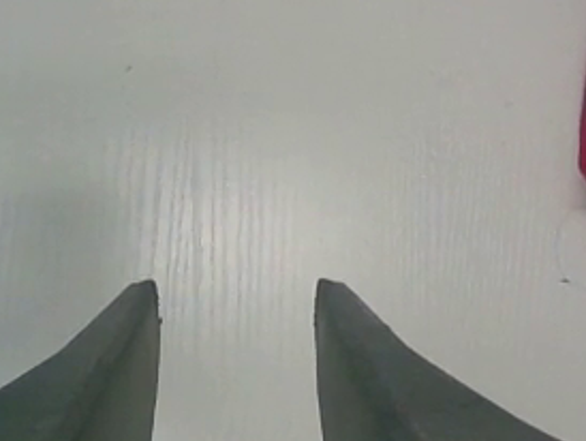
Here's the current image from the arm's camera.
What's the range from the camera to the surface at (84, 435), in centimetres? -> about 9.2 centimetres
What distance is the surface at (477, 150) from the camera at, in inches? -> about 14.6 inches
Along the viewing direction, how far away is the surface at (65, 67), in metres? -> about 0.326 metres
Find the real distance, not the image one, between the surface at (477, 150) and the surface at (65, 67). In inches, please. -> about 7.1 inches
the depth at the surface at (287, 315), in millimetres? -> about 354 millimetres
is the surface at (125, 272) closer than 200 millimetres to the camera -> nope
